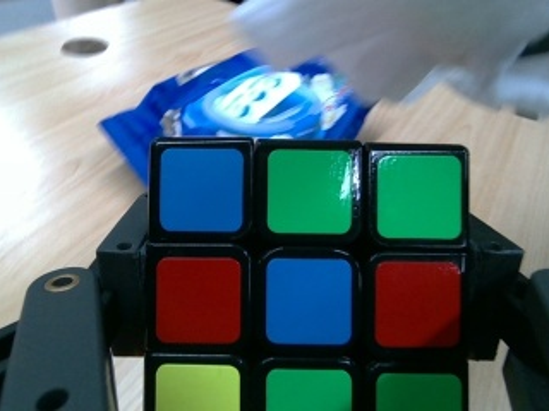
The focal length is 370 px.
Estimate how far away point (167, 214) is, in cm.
7.6
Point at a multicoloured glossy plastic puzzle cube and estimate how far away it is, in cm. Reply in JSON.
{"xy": [304, 269], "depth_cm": 7.2}
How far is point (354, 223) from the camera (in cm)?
7.3
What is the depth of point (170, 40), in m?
0.45
